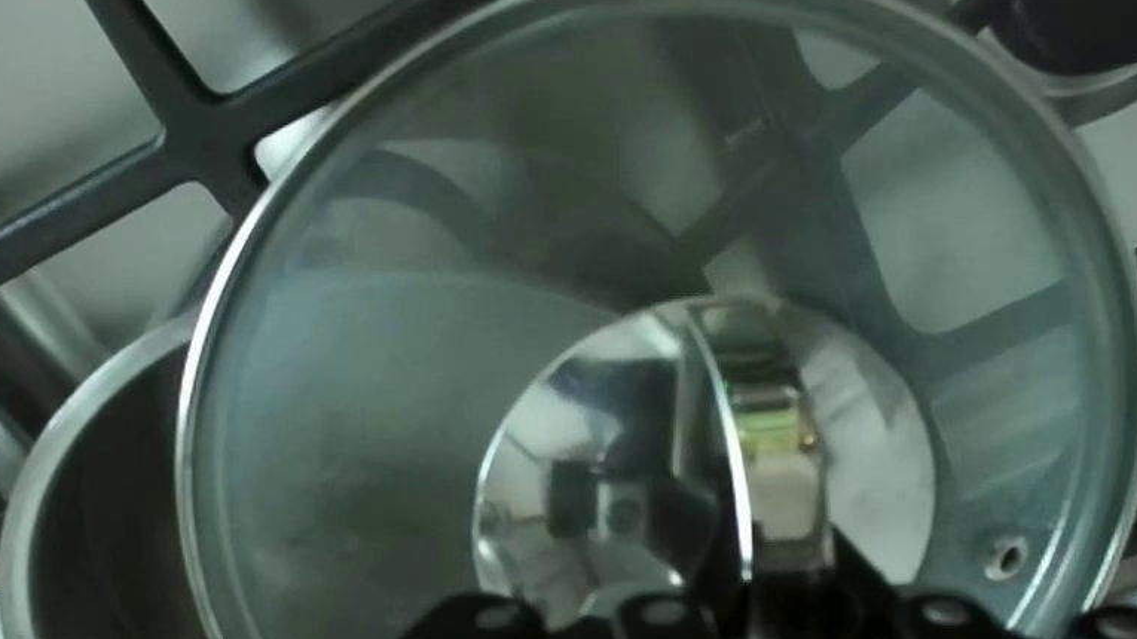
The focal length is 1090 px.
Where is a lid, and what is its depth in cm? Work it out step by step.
Pixel: (699, 133)
Edges: (185, 385), (1131, 262)
Size in the image = √((1131 − 185)² + (385 − 262)²) = 954 px
True size ≈ 16.2 cm
Distance from the camera = focal length × true size ÷ size in the image = 1090 × 16.2 ÷ 954 = 18.5 cm
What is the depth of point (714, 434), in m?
0.163
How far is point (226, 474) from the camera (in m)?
0.187
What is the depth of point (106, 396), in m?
0.185
